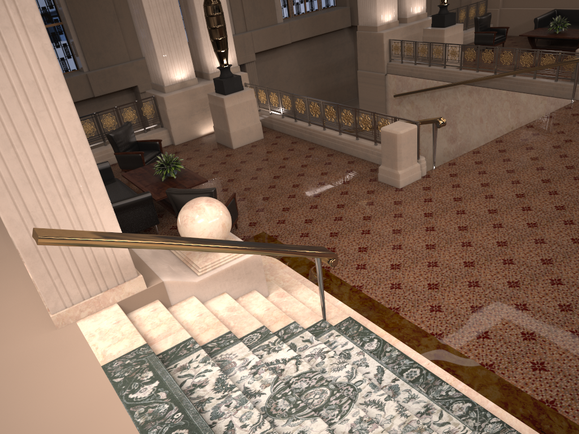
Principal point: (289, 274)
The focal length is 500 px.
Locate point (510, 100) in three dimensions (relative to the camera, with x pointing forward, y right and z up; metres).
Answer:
(10.24, 4.55, 3.57)

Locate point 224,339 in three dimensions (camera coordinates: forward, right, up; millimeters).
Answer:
(3845, -500, -508)

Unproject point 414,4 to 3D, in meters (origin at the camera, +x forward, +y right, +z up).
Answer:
(12.76, 3.19, 6.92)

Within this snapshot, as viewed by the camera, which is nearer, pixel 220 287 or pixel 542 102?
pixel 220 287

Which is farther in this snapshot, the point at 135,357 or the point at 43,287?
the point at 43,287

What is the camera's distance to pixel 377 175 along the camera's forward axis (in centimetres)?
766

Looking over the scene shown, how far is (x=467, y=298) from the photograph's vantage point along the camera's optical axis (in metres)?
4.96

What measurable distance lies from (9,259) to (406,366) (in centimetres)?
390

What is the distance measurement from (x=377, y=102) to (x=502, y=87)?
372 cm

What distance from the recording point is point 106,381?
325 centimetres

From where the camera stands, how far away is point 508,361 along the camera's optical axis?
4.19 metres

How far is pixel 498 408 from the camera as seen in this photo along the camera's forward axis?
3.82 m

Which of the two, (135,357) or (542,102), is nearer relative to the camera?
(135,357)

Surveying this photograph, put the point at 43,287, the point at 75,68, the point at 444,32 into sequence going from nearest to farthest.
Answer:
the point at 43,287 < the point at 444,32 < the point at 75,68

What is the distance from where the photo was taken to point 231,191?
26.0 feet

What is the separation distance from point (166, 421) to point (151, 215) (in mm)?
4411

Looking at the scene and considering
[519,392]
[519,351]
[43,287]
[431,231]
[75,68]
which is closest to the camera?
[43,287]

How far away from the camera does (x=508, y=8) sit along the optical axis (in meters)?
14.2

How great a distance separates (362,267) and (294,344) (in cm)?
188

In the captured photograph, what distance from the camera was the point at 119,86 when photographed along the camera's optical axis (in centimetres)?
1544

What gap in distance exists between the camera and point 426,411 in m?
3.52

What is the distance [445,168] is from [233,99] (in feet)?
13.5

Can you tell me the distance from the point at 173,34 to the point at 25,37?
7442 millimetres
